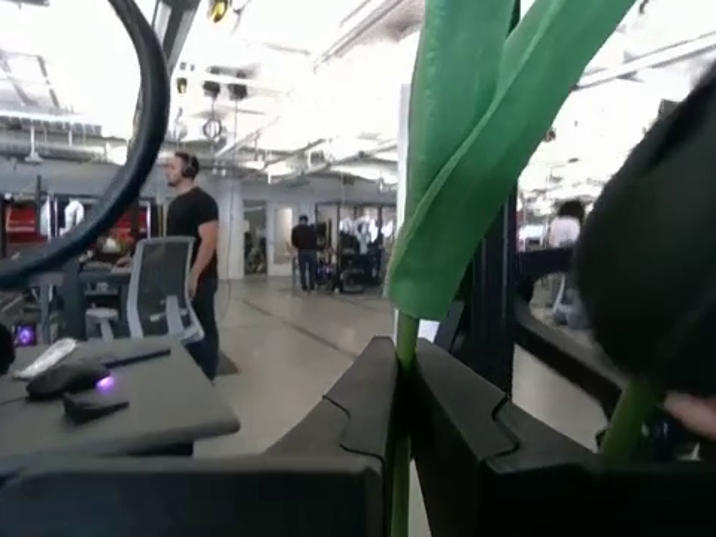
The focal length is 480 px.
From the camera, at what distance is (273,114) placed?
516.9cm

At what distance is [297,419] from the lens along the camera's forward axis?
284.3 cm

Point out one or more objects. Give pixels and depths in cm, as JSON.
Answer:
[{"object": "thin green stem", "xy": [407, 340], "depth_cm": 9.5}]

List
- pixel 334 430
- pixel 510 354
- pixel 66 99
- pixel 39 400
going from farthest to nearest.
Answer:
pixel 66 99, pixel 39 400, pixel 510 354, pixel 334 430

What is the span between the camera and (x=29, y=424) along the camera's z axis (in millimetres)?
593

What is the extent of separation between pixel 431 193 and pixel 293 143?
540.9 cm

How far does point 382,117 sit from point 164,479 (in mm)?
5373

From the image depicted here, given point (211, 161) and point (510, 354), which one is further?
point (211, 161)

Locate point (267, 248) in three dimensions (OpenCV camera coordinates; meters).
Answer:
(-0.986, -0.219, 5.304)

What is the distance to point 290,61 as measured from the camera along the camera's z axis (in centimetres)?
494.5

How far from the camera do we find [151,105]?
0.336 feet

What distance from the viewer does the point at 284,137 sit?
5241 mm

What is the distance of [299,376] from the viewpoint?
3615 mm

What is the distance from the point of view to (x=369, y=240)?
558.2cm

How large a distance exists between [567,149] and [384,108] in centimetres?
189.3

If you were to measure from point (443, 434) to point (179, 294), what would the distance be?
9.984 ft

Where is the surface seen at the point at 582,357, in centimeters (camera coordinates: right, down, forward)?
(25.1, 9.9, 53.6)
